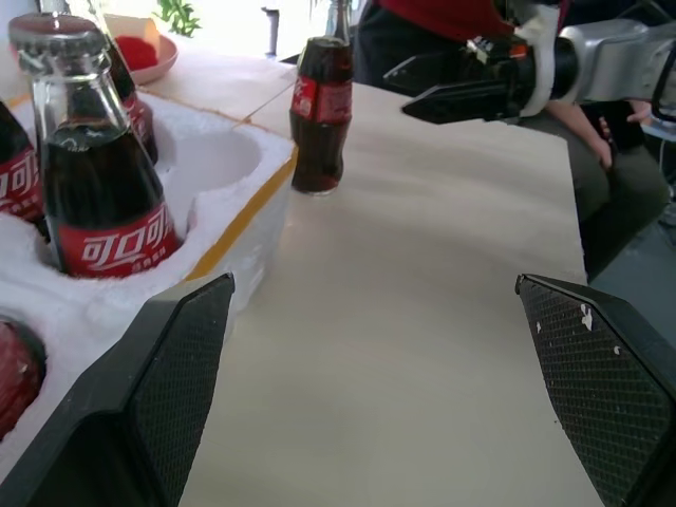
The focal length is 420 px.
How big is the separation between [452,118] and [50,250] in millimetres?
283

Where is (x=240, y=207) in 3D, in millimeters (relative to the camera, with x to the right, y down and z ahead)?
(-51, -25, 221)

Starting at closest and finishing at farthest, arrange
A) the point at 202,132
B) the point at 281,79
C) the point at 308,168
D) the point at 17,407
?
the point at 17,407
the point at 202,132
the point at 308,168
the point at 281,79

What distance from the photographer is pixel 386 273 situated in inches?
13.39

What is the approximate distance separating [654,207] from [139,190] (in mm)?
1093

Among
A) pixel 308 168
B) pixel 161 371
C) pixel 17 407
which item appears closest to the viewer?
pixel 161 371

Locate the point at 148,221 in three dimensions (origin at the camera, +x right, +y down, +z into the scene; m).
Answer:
(-0.084, -0.015, 0.187)

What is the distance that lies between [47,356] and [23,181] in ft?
0.340

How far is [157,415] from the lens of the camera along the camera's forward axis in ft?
0.207

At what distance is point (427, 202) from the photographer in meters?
0.427

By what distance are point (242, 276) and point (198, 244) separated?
0.228 feet

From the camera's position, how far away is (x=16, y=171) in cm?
20.3

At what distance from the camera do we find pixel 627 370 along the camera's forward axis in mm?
64

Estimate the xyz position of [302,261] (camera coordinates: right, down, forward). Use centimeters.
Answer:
(-2.7, 0.5, 33.6)

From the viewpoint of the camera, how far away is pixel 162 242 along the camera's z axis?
198 millimetres

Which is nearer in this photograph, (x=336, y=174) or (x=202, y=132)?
(x=202, y=132)

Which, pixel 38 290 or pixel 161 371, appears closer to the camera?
pixel 161 371

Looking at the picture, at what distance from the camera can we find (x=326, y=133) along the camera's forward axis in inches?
14.46

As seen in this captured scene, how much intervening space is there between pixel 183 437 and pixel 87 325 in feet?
0.376

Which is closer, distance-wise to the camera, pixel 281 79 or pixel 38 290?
pixel 38 290

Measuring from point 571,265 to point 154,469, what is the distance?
40.8 cm

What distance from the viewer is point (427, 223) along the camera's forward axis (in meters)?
0.399

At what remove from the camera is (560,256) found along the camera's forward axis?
15.55 inches
